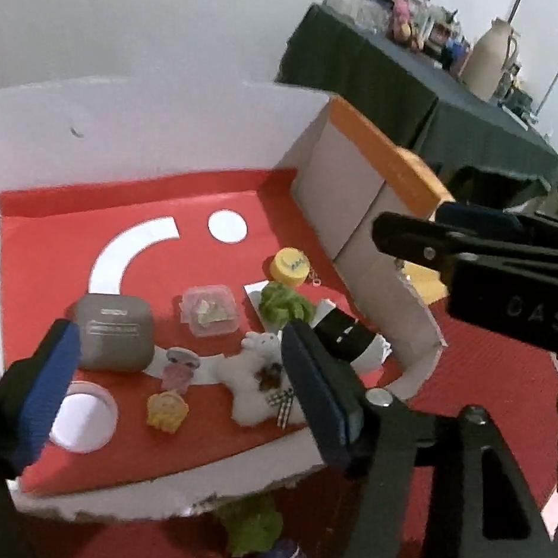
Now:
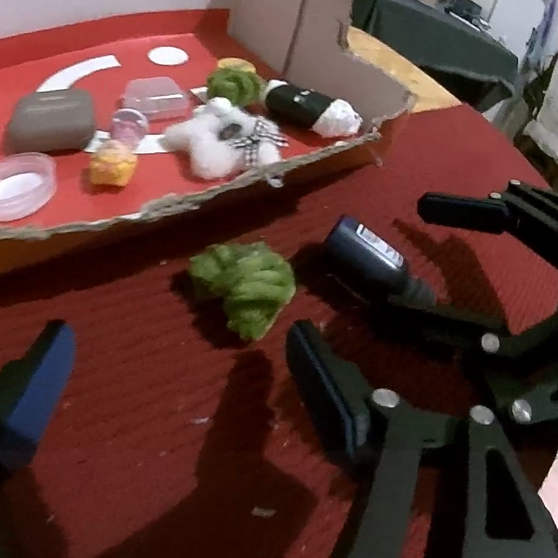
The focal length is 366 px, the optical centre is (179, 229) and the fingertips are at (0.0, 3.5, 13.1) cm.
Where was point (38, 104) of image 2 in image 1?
[99, 321]
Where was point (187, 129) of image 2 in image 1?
[234, 368]
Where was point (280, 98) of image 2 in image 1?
[325, 335]
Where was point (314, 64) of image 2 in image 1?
[367, 271]
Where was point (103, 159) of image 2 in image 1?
[158, 415]
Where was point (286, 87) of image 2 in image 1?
[333, 317]
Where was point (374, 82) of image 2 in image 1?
[415, 319]
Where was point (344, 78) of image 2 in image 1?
[391, 300]
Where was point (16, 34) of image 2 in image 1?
[74, 183]
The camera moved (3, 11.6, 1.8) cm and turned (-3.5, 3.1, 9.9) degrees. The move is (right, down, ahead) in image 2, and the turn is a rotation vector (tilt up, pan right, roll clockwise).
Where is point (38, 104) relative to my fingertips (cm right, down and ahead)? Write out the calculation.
In image 1: (99, 321)
Lens distortion: too large to triangulate
Depth by eye ≈ 18.0 cm
Right of the camera ≈ -7.7 cm
Down from the camera ≈ -6.8 cm
From the fingertips = (right, down, depth) − fingertips = (-7.7, -6.8, 18.0) − (0.0, 3.5, 13.1) = (-7.7, -10.3, 4.9) cm
If I closed now, would that point be between the fingertips? no
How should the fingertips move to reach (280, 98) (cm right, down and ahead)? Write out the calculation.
In image 1: (325, 335)
Lens distortion: too large to triangulate
Depth by eye ≈ 20.6 cm
Right of the camera ≈ 6.1 cm
Down from the camera ≈ -7.9 cm
From the fingertips = (right, down, depth) − fingertips = (6.1, -7.9, 20.6) − (0.0, 3.5, 13.1) = (6.1, -11.4, 7.5) cm
If I closed now, would that point be between the fingertips? no
